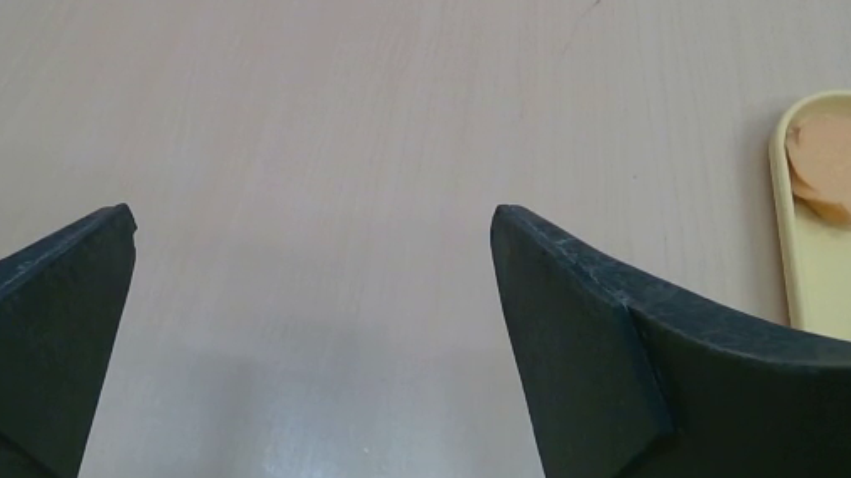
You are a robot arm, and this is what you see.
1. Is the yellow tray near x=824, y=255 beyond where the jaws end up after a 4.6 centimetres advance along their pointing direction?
No
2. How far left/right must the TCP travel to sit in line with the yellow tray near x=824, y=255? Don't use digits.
Right eighteen centimetres
